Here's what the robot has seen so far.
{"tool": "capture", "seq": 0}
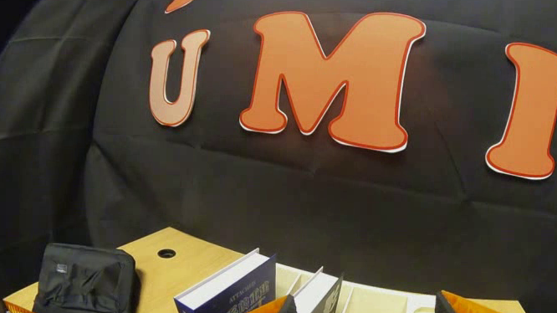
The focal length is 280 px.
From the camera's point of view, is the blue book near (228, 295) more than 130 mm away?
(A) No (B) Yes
B
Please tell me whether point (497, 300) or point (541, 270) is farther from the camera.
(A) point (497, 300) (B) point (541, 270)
A
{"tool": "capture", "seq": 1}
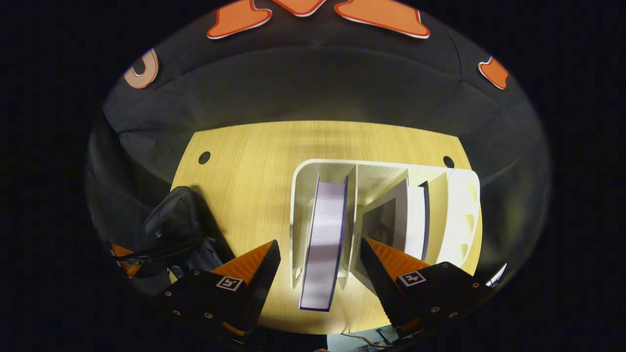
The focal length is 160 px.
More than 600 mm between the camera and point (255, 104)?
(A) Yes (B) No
B
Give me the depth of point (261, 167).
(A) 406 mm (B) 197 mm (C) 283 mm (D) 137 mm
A
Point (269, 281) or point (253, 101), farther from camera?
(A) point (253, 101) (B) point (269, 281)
A
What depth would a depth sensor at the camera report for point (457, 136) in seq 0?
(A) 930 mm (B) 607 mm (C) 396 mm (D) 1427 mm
C
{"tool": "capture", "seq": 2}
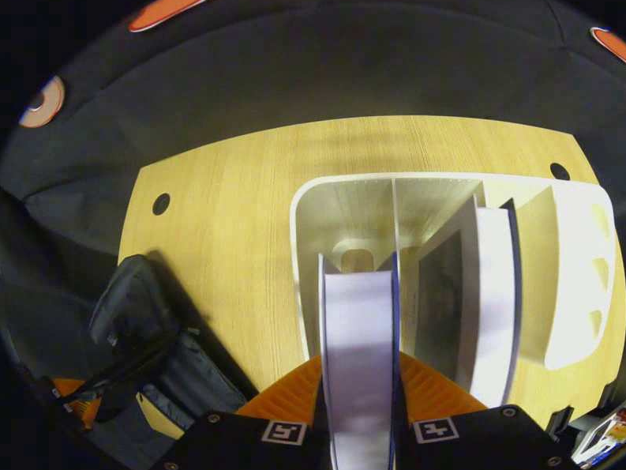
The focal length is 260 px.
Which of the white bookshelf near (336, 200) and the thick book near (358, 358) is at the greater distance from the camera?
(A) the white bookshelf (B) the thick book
A
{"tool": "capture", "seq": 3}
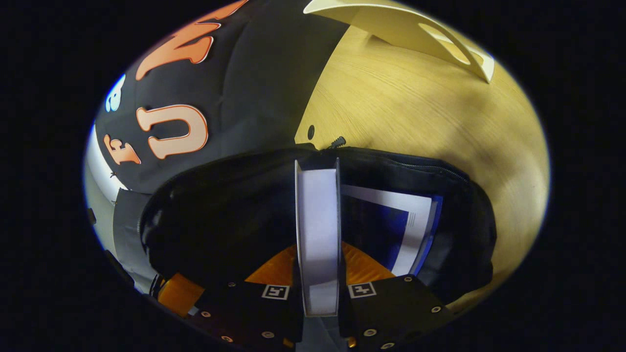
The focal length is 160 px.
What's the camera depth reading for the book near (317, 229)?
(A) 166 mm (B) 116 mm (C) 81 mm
B
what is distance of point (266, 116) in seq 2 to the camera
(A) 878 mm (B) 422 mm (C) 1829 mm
B
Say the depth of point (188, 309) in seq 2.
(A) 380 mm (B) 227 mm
A
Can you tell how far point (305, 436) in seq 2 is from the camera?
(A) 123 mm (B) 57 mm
B
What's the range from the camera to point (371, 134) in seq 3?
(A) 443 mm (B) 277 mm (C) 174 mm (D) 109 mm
B
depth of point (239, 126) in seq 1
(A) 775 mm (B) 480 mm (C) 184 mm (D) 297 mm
B
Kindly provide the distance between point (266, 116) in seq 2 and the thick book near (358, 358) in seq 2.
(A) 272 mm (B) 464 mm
B
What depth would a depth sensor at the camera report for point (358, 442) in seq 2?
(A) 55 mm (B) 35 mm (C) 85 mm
C
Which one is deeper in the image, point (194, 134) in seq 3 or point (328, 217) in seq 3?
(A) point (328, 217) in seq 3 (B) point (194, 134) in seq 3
B
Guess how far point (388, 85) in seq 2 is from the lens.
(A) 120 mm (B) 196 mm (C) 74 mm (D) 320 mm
D
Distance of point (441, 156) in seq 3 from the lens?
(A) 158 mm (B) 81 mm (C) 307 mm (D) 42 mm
A
